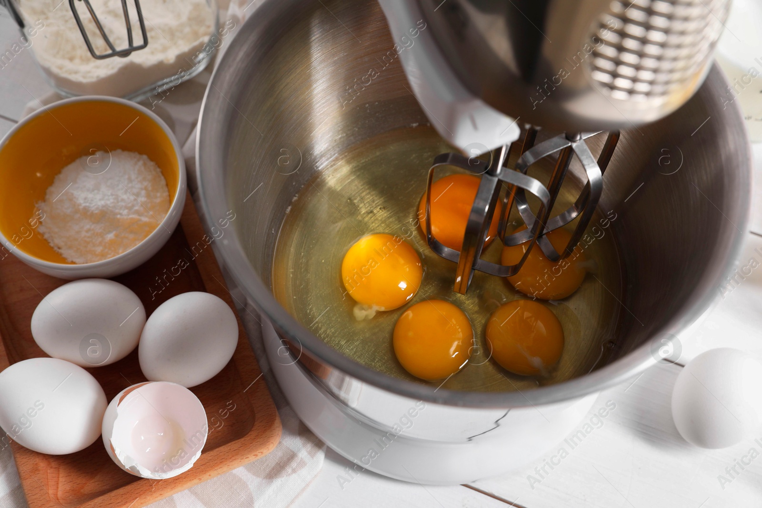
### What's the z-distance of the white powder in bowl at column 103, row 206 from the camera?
40.5 centimeters

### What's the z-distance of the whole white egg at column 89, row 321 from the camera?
36.2 centimeters

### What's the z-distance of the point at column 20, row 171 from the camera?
40.5 centimeters

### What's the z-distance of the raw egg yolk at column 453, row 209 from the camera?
41.2 centimeters

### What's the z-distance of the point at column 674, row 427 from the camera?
40.0 centimeters

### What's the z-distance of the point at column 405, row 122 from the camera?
45.5 centimeters

